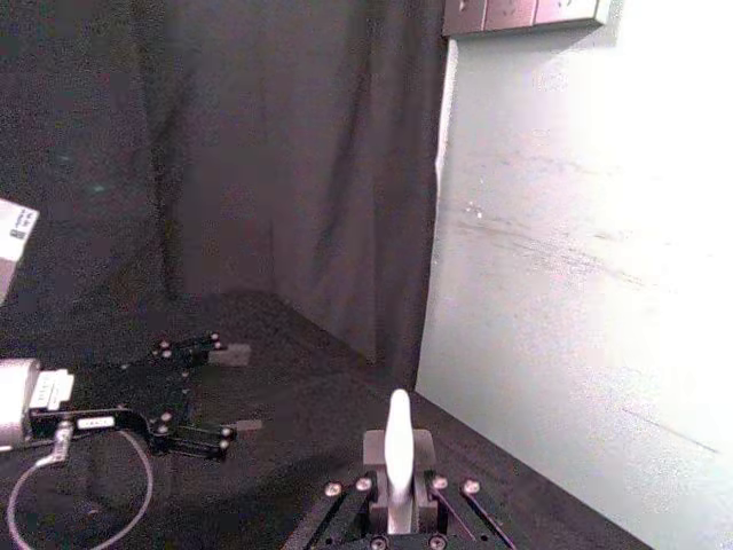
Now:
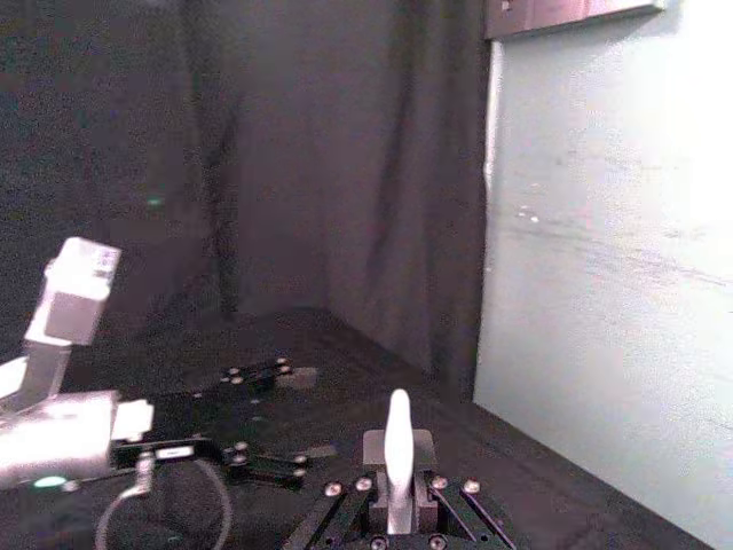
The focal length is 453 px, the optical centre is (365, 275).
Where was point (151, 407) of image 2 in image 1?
[72, 377]
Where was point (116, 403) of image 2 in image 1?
[34, 372]
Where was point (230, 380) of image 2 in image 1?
[160, 354]
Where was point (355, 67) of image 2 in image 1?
[312, 52]
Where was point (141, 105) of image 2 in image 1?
[83, 72]
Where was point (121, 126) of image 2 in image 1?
[61, 92]
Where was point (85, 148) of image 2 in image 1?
[19, 111]
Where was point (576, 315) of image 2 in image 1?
[514, 310]
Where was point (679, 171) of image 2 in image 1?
[611, 176]
